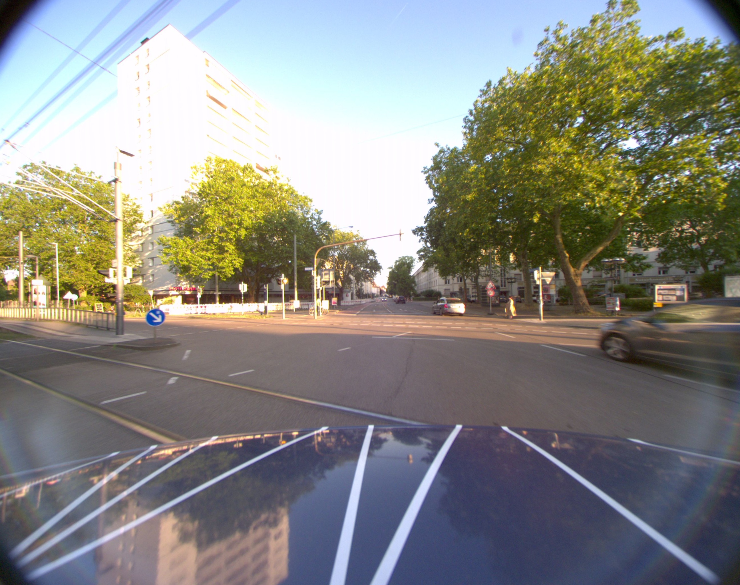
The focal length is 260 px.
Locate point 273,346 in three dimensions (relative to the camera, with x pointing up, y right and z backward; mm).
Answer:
(-1738, -3328, -8851)

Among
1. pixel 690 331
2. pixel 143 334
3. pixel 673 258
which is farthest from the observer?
pixel 673 258

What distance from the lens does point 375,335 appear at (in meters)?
11.1

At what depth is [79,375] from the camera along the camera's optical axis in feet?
19.5

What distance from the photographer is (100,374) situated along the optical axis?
6072 millimetres

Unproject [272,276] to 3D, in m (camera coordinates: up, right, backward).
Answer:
(3.65, -19.45, -51.08)

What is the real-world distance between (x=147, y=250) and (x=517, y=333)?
57.3m

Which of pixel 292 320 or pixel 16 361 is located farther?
pixel 292 320

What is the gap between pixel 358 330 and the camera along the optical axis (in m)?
12.8

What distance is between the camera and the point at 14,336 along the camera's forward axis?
1286 centimetres

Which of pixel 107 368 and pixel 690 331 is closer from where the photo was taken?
pixel 690 331

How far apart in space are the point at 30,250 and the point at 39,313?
3317cm

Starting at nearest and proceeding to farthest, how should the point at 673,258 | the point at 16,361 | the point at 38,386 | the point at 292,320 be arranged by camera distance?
the point at 38,386
the point at 16,361
the point at 292,320
the point at 673,258

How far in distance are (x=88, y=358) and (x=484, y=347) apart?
12.1 metres

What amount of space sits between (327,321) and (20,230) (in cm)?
5007

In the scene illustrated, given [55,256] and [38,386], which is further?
[55,256]

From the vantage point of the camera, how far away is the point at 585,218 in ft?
81.8

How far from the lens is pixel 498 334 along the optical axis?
10895mm

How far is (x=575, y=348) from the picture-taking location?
8.07 meters

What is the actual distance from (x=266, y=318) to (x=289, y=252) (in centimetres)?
1240

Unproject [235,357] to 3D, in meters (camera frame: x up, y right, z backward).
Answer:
(-1.77, -3.90, -7.45)

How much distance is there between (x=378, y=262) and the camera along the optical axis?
188 ft

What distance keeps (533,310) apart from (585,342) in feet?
62.4
